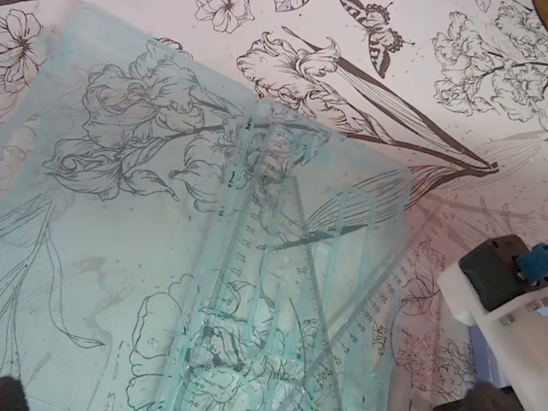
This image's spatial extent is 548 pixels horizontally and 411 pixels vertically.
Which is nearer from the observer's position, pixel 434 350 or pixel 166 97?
pixel 166 97

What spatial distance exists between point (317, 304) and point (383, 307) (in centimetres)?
5.7

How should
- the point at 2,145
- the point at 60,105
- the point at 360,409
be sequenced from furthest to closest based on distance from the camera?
the point at 360,409
the point at 60,105
the point at 2,145

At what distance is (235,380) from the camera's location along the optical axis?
30.6 cm

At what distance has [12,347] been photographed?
0.260 meters

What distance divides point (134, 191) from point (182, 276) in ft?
0.215

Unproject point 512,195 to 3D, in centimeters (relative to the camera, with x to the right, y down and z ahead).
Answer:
(23.3, -1.1, 45.5)

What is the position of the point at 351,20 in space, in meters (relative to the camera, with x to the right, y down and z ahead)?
(0.077, -0.177, 0.438)

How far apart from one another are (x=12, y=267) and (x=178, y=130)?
141 millimetres

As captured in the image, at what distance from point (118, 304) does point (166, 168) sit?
0.094m

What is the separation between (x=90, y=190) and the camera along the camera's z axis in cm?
29.8

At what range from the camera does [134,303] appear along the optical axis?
0.960 ft

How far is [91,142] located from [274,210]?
5.66 inches

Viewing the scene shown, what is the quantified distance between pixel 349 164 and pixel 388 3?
19.5 centimetres

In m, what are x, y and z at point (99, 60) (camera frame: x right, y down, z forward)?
(-0.135, -0.105, 0.324)

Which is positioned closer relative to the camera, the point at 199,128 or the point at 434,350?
the point at 199,128

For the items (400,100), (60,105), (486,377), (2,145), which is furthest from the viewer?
(400,100)

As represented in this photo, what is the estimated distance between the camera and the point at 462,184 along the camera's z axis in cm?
43.4

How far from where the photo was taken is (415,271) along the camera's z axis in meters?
0.385

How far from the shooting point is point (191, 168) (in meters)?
0.331

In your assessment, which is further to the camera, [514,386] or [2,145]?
[2,145]

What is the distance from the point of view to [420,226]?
0.400 m

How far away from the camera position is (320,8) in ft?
1.400
